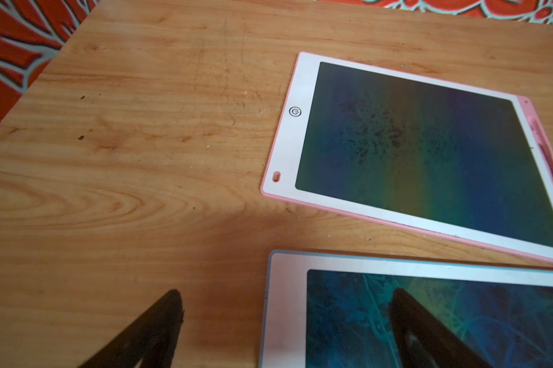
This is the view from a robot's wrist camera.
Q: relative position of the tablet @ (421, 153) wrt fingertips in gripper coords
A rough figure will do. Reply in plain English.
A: Looks like 135 mm to the right, 18 mm up and 135 mm forward.
